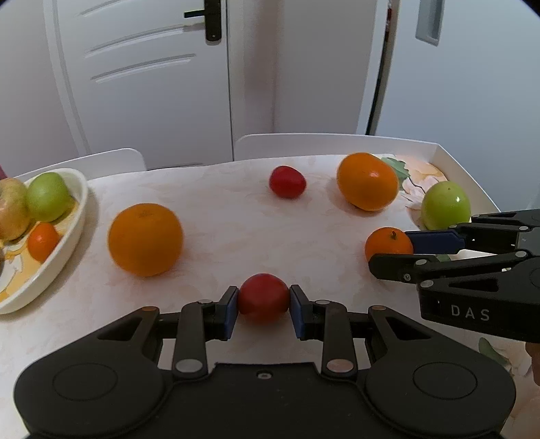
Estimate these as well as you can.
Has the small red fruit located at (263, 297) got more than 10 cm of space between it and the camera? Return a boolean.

True

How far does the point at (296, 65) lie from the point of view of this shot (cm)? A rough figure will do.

Approximately 61 cm.

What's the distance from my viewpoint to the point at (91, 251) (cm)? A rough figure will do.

Approximately 19 cm.

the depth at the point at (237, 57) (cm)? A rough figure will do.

Approximately 89 cm.

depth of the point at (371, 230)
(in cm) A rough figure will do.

Approximately 22 cm.

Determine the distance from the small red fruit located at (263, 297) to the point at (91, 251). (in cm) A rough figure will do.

Approximately 17 cm.

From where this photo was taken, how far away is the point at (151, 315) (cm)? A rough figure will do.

Approximately 8 cm.

